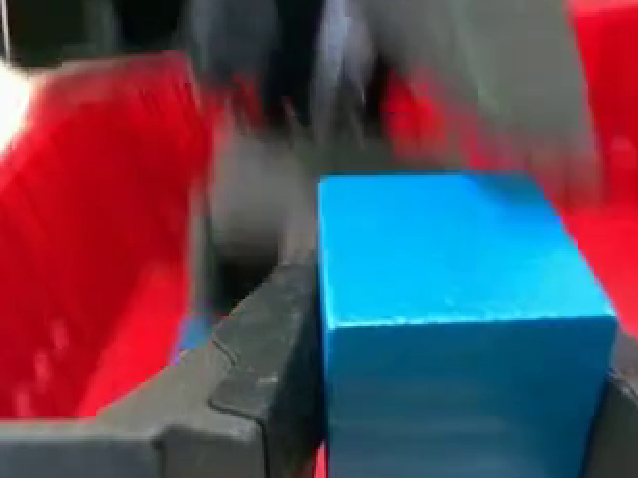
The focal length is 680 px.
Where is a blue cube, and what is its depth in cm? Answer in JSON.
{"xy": [466, 310], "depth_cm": 6.9}
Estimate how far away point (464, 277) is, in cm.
7.4
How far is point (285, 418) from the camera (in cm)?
7.1
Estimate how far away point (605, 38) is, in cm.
51.7
